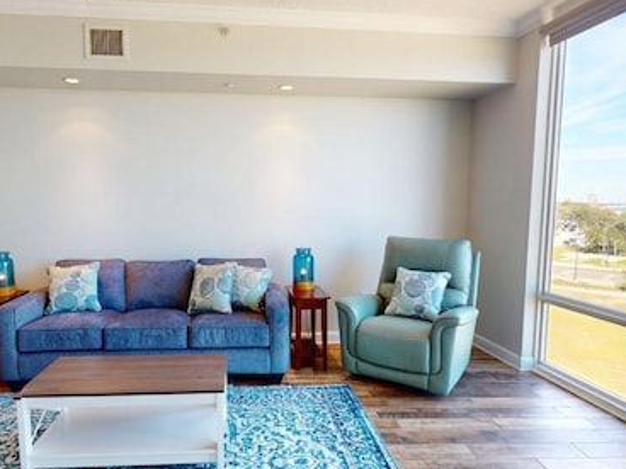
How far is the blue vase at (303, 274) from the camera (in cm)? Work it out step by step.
Edges: (302, 247), (304, 295)
Real size ≈ 40.9 cm
Size in pixels = √((304 - 302)² + (295 - 247)²) = 48 px
Focal length ≈ 440 px
Distance from the camera = focal length × real size / size in pixels = 440 × 40.9 / 48 = 374.9 cm
